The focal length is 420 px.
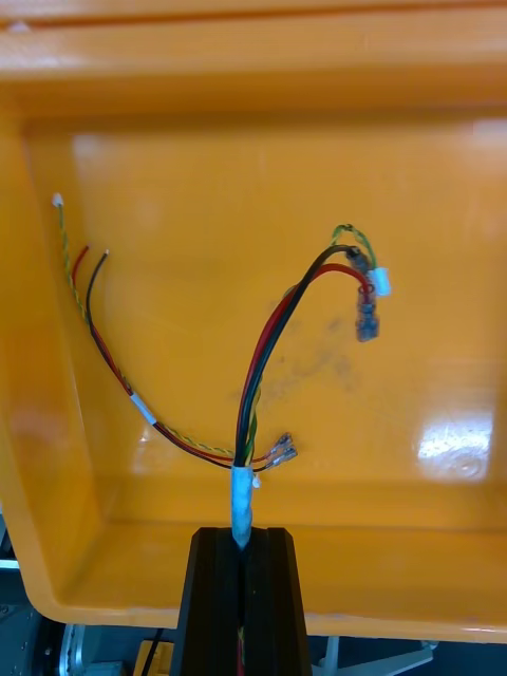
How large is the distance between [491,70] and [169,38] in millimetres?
110

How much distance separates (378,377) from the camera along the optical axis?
0.250 metres

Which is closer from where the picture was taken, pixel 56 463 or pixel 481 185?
pixel 481 185

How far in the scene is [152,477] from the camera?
28.8 centimetres

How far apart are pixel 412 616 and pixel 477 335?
6.61 inches

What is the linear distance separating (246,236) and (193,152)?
4.9 centimetres

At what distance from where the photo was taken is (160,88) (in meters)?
0.155

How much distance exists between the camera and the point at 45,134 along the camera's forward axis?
207 mm

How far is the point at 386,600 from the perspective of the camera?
250 millimetres

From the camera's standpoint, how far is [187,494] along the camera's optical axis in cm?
29.2

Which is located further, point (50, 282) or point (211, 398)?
point (211, 398)

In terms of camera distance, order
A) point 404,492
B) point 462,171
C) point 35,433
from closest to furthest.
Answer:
point 462,171 → point 35,433 → point 404,492

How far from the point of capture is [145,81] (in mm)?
147

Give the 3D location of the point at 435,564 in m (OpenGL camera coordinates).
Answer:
(0.126, -0.149, -0.271)

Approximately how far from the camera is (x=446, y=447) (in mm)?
268

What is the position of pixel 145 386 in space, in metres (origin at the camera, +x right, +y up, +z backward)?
(-0.062, -0.030, -0.260)

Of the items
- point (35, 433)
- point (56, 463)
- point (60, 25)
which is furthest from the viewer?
point (56, 463)

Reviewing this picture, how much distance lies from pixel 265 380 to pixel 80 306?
117mm

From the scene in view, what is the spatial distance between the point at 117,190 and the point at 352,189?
0.120 metres

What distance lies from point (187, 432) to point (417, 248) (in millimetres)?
176

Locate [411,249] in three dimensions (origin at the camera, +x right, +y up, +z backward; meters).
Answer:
(0.088, 0.047, -0.220)

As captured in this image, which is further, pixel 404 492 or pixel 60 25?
pixel 404 492

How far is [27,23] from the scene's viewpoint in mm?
137
